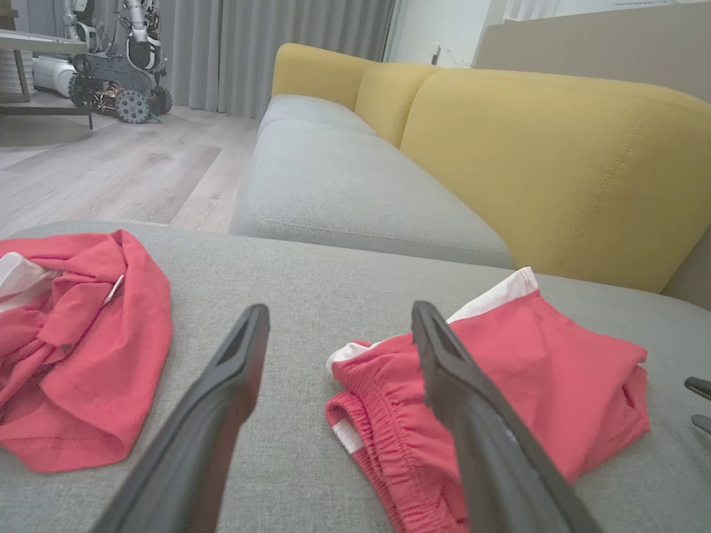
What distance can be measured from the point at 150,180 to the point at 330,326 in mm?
1569

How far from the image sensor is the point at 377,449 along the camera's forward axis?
0.194m

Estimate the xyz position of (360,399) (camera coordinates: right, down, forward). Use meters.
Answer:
(0.003, 0.086, 0.231)

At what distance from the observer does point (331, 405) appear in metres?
0.225

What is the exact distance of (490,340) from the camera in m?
0.314

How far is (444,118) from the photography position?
1.259 m

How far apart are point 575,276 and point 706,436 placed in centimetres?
46.5

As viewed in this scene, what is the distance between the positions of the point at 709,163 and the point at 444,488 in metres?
0.788

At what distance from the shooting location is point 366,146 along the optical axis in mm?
1226

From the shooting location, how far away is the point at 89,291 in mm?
226

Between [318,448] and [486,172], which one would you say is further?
[486,172]

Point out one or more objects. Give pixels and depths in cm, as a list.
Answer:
- crumpled garment (27, 341): 20.1 cm
- shorts (515, 377): 24.5 cm
- yellow backrest (567, 163): 71.0 cm

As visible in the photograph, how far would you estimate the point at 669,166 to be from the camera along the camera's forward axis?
2.066 feet

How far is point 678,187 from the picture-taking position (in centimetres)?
64.9

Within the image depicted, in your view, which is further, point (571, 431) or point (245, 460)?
point (571, 431)

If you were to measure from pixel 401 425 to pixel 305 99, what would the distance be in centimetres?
242.0

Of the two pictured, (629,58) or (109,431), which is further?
(629,58)

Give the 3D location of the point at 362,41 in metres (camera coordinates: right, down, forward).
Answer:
(0.061, -2.034, 3.331)
